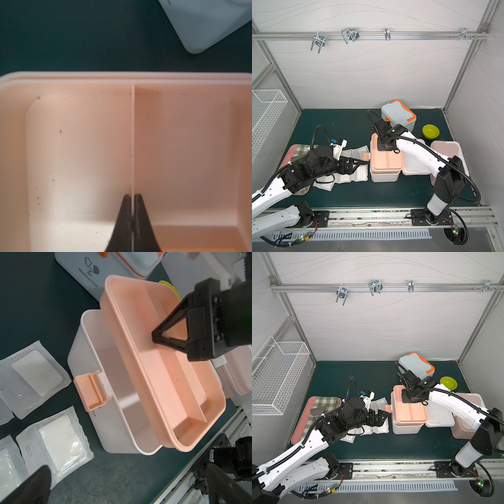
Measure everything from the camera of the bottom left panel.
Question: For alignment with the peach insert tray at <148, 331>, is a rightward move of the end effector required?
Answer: yes

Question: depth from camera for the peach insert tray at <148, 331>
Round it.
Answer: approx. 25 cm

